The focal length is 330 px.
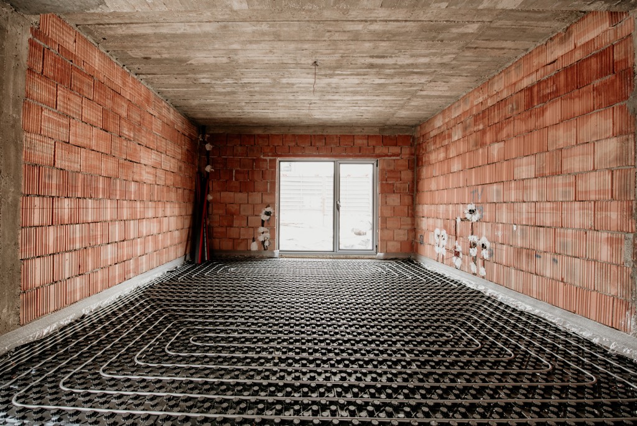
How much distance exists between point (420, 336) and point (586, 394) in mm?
929

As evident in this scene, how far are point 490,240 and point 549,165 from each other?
1112 mm

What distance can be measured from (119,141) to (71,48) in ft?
3.05

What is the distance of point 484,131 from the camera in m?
3.77

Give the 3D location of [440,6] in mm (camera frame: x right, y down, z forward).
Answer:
(797, -1344, 2139)

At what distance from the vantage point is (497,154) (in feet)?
11.5

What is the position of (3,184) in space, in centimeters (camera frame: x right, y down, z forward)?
(-193, -17, 201)

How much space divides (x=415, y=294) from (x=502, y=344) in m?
1.27

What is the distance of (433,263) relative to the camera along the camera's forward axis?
507cm

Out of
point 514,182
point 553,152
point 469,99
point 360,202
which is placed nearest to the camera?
point 553,152

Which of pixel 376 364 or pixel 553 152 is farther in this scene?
pixel 553 152

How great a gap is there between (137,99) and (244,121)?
197 centimetres

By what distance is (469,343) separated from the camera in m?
2.18

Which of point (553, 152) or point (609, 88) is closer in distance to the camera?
point (609, 88)

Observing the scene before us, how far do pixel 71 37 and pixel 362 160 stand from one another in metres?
4.36

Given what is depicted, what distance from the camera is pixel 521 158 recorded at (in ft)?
10.3

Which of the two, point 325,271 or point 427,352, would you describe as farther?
point 325,271

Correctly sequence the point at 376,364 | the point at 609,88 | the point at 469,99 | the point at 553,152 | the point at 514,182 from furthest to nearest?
the point at 469,99 → the point at 514,182 → the point at 553,152 → the point at 609,88 → the point at 376,364

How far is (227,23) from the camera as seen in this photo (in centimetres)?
255

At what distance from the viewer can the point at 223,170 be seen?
19.1 ft

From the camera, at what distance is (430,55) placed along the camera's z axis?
10.1 ft

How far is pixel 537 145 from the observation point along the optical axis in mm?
2926

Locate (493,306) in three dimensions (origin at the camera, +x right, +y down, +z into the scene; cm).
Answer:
(165, 88, 309)
